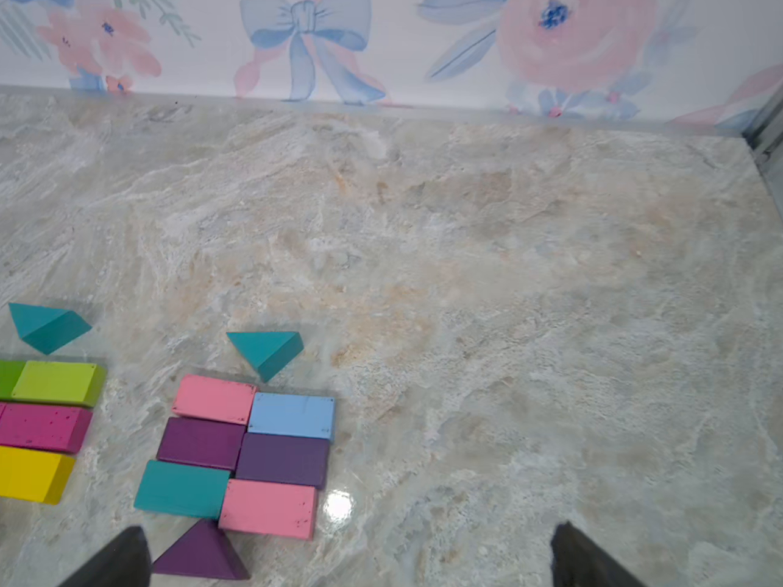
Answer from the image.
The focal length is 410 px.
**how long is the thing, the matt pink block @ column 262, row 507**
My estimate is 6.3cm.

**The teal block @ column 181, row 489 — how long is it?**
around 6.0cm

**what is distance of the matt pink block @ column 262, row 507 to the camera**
27.4cm or so.

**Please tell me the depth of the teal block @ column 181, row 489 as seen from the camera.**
Close to 28.1cm.

